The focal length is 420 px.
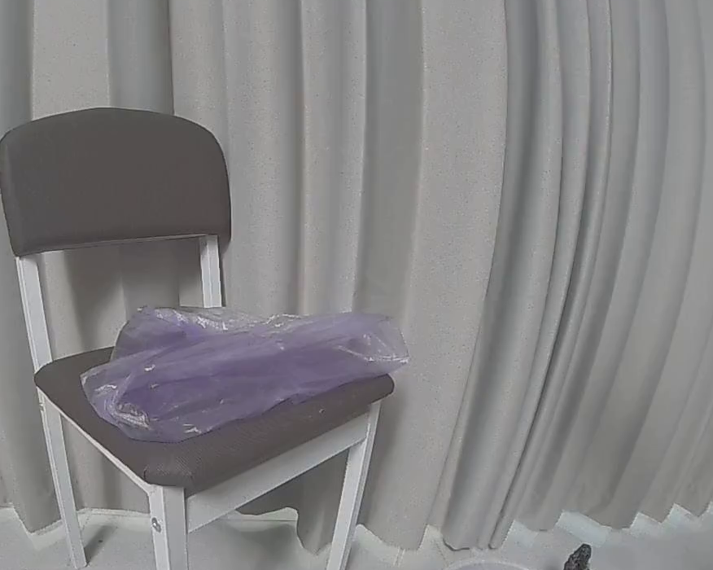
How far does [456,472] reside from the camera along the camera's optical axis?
2.826 feet

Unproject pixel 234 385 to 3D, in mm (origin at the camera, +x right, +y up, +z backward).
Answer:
(-113, -93, -384)

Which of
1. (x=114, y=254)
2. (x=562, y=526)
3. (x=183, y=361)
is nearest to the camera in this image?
(x=183, y=361)

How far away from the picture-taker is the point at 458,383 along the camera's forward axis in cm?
75.4

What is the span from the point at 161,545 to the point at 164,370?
6.87 inches

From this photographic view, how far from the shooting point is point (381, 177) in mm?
662

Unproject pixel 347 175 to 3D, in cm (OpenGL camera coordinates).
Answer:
(-0.9, 16.5, -67.0)

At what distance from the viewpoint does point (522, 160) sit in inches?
30.00

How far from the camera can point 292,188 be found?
72.5 centimetres

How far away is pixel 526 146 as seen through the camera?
76.2 cm

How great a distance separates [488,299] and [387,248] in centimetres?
19.0

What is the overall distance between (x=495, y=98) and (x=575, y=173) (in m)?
0.170

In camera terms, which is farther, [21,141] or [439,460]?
[439,460]

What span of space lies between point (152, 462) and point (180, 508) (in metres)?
0.054

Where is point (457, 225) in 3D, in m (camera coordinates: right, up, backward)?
(0.166, 0.099, -0.746)

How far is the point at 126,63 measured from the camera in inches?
24.65

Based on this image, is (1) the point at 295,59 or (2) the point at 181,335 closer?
(2) the point at 181,335

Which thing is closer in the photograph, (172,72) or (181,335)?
(181,335)

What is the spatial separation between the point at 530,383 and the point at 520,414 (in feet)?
0.203

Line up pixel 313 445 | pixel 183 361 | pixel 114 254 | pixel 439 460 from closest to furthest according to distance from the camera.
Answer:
1. pixel 183 361
2. pixel 313 445
3. pixel 114 254
4. pixel 439 460

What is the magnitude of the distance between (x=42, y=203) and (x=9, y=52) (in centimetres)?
32.7

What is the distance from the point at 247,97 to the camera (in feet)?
2.322

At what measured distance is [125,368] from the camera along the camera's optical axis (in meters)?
0.354
